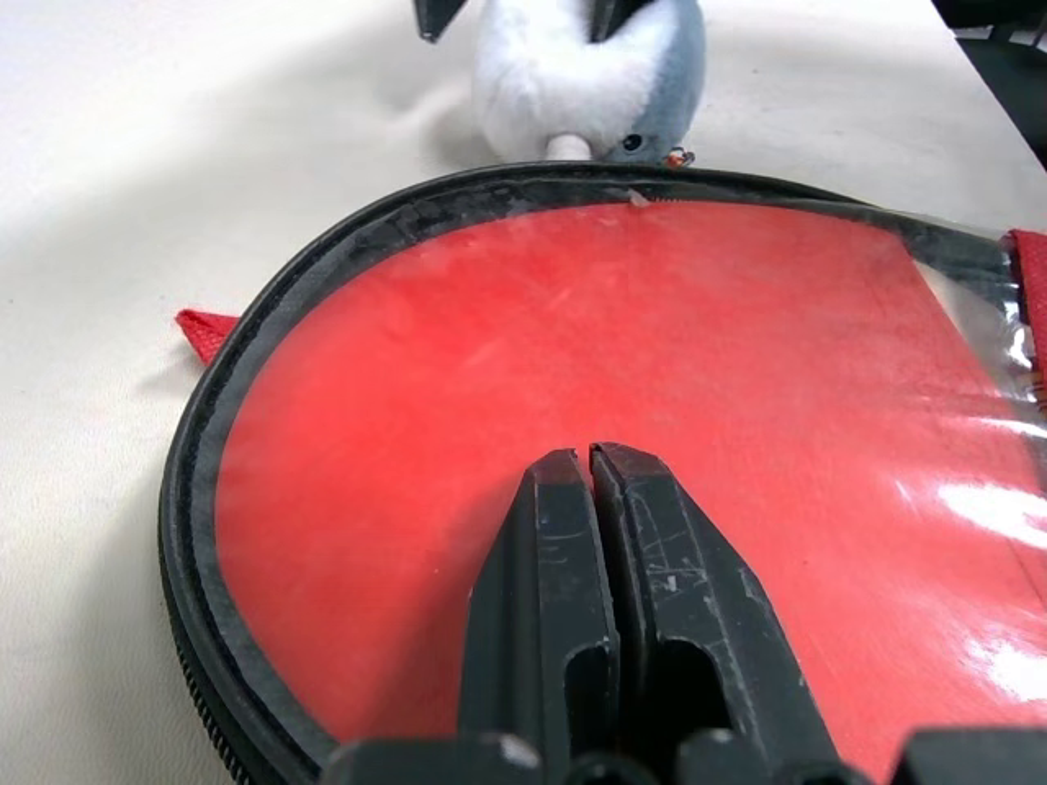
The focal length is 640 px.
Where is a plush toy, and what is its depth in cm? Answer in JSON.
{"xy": [579, 80], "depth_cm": 18.7}
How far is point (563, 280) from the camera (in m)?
0.148
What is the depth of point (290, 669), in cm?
8.6
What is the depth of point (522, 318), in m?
0.139
